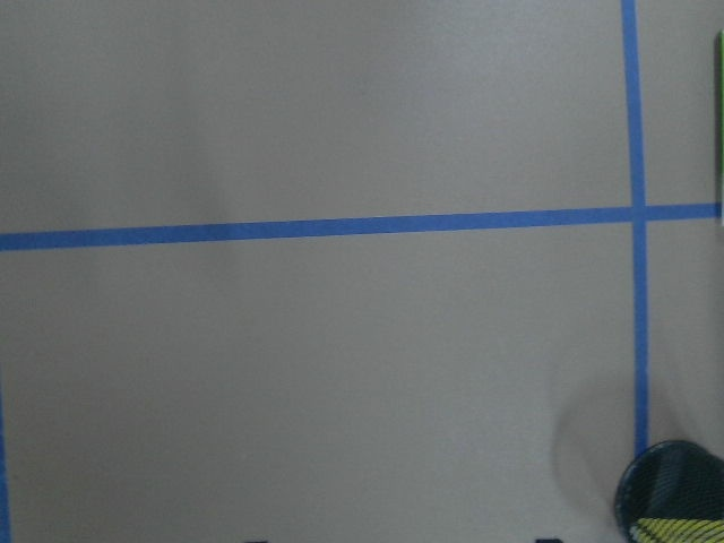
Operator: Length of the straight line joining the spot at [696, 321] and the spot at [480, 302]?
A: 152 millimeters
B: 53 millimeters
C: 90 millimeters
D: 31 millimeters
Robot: A: 152 millimeters
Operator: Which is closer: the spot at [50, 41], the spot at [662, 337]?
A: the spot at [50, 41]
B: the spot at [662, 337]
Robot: A: the spot at [50, 41]
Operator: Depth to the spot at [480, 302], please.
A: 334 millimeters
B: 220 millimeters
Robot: A: 334 millimeters
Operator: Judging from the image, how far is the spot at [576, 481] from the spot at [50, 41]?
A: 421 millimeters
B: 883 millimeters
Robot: A: 421 millimeters
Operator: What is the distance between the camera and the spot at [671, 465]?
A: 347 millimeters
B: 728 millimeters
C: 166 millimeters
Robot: A: 347 millimeters
